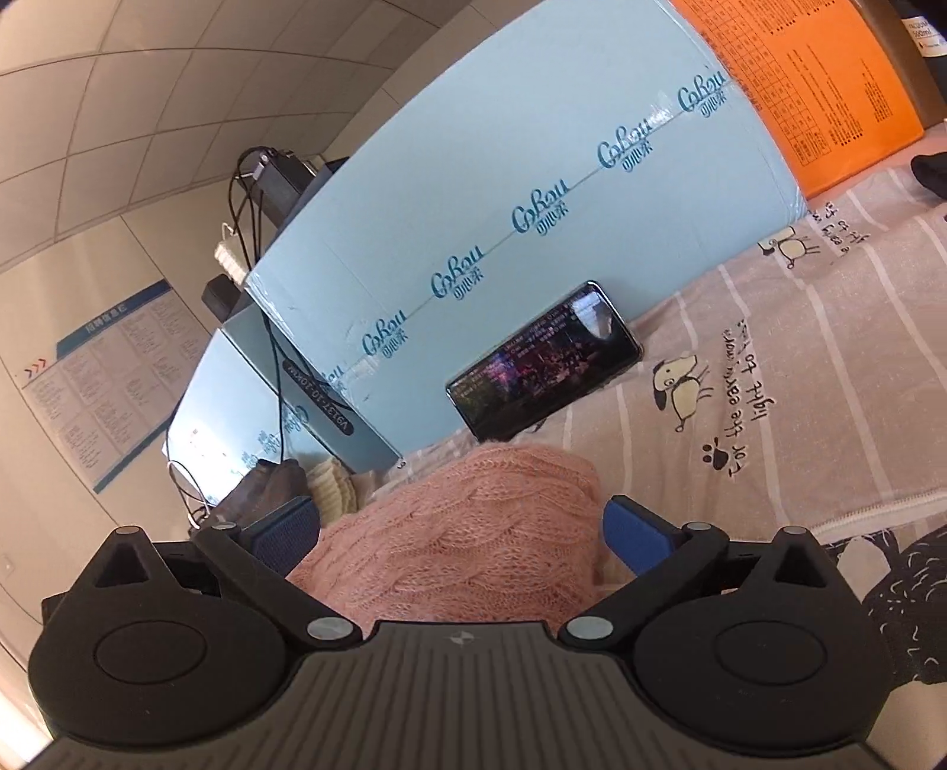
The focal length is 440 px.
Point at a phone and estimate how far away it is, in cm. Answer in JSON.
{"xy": [580, 343], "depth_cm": 33.8}
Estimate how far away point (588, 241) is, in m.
0.32
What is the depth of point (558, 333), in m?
0.34
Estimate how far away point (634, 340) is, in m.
0.32
